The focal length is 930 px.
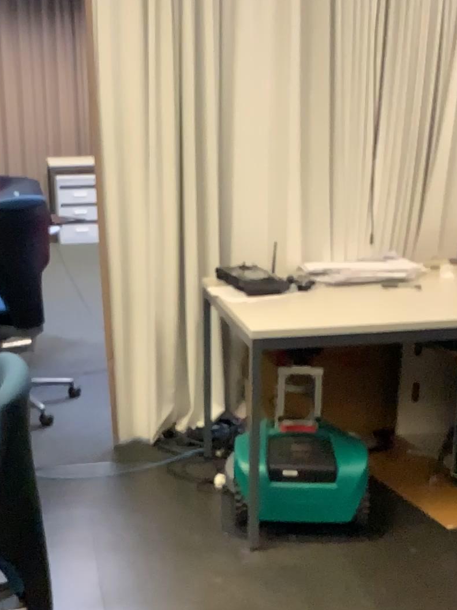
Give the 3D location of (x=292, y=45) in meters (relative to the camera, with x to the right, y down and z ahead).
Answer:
(0.24, -0.98, 3.60)

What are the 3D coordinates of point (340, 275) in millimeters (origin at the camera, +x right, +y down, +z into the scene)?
(398, -104, 3364)

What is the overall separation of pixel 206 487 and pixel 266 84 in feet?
5.07

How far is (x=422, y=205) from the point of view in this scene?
12.6 feet

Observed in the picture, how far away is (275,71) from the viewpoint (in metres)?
3.61

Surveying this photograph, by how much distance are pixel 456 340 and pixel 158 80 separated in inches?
57.9

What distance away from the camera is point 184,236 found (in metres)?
3.75

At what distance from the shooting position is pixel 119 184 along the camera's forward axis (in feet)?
11.8

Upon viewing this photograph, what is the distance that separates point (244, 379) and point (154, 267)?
23.9 inches

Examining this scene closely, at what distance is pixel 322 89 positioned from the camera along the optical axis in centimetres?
367

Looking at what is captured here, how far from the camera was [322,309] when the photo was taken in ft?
10.0

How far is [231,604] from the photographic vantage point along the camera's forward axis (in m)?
2.64

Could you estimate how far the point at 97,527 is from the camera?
3.11 meters

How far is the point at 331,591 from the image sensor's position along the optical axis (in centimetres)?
272

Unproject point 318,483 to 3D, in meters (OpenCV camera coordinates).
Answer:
(0.29, 0.58, 2.98)
